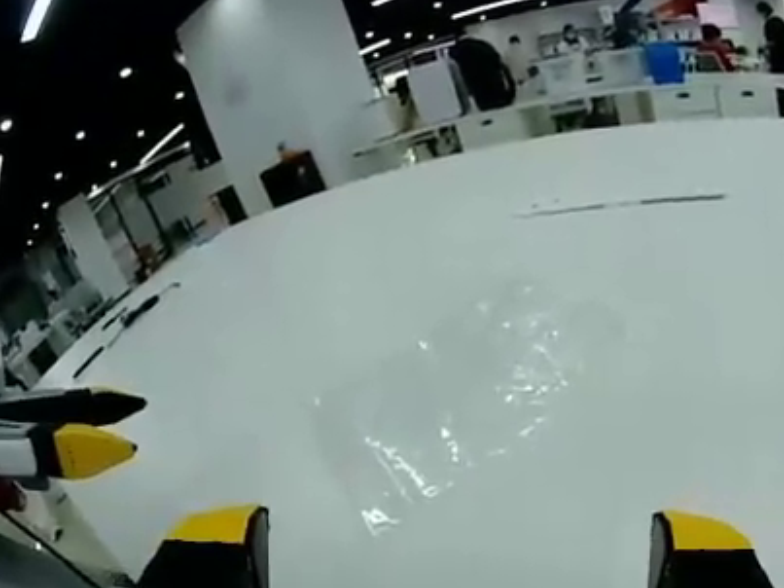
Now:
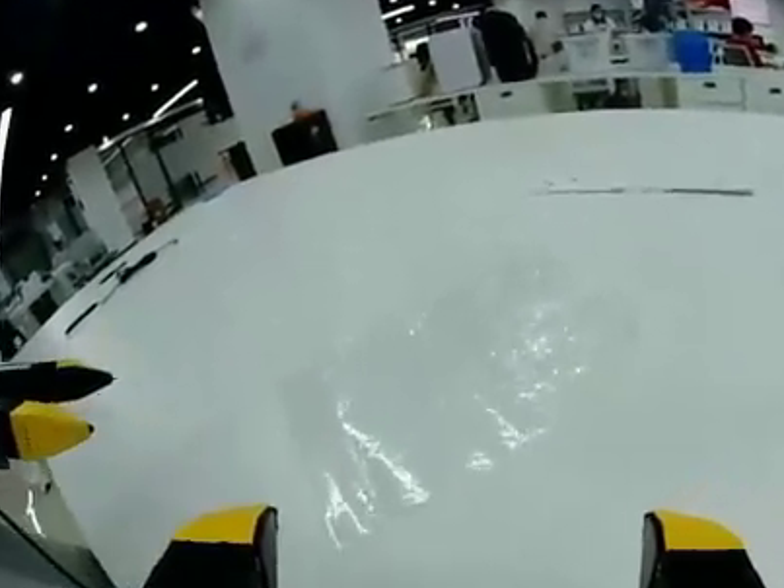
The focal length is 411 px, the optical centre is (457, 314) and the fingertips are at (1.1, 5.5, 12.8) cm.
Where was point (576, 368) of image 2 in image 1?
[571, 377]
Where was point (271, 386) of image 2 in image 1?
[286, 412]
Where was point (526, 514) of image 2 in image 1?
[532, 510]
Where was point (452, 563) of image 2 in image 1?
[465, 557]
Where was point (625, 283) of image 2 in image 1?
[611, 293]
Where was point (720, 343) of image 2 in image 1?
[703, 339]
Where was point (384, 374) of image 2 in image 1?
[393, 395]
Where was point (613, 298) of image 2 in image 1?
[601, 308]
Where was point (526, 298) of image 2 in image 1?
[519, 315]
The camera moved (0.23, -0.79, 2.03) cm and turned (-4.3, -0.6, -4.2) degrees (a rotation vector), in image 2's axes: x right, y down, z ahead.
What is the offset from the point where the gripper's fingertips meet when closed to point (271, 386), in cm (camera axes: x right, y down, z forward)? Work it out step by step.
Match in image 1: (286, 412)
Lens distortion: too large to triangulate
Depth by eye ≈ 31.2 cm
Right of the camera ≈ -15.4 cm
Down from the camera ≈ 5.9 cm
Offset = (right, down, depth) − fingertips = (-15.4, 5.9, 31.2) − (1.1, 5.5, 12.8) = (-16.5, 0.4, 18.4) cm
Would the fingertips close on that exact spot? no
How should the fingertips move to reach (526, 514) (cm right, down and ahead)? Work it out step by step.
Match in image 1: (532, 510)
Lens distortion: significant, but it mostly cancels in the depth
Without the rotation = (532, 510) rotated by (4.3, 0.6, 4.2) degrees = (521, 479)
Disparity in y = 479 − 514 = -35 px
Pixels from centre = 479 − 314 = 165 px
Depth = (focal length × move down − pixels from centre × move ahead) / disparity = (411 × (-0.79) − 165 × 2.03) / (-35) = (-324.69 − 334.95) / (-35) = -659.64 / (-35) = 18.8 cm
Right of the camera ≈ 3.5 cm
Down from the camera ≈ 10.1 cm
Offset = (right, down, depth) − fingertips = (3.5, 10.1, 18.8) − (1.1, 5.5, 12.8) = (2.4, 4.6, 6.0) cm
Would the fingertips close on that exact spot? no
